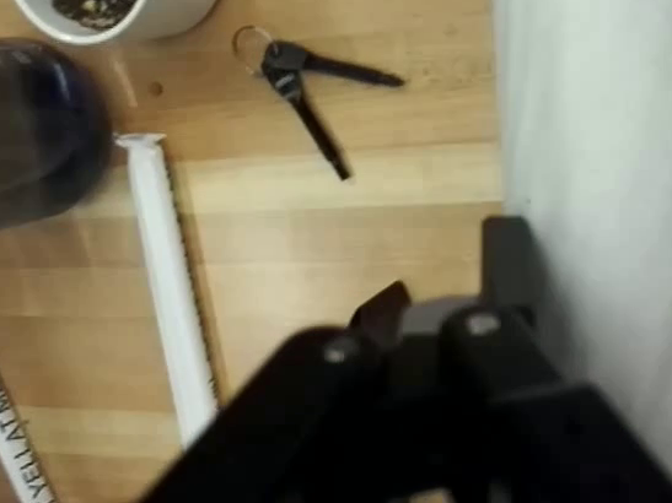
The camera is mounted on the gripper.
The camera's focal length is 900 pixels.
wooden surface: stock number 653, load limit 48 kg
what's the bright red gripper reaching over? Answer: the gripper is black, and it's over a wooden surface.
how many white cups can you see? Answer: there's one white cup, partly in view.
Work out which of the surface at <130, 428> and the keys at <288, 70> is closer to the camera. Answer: The keys at <288, 70>
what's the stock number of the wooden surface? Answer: the wooden surface's stock number is 653.
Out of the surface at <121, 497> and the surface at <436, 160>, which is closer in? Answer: The surface at <436, 160>
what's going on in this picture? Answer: a black gripper is reaching over a wooden surface with a pair of black keys on a ring, a white paper-wrapped stick, a dark rounded object and a white cup on it.
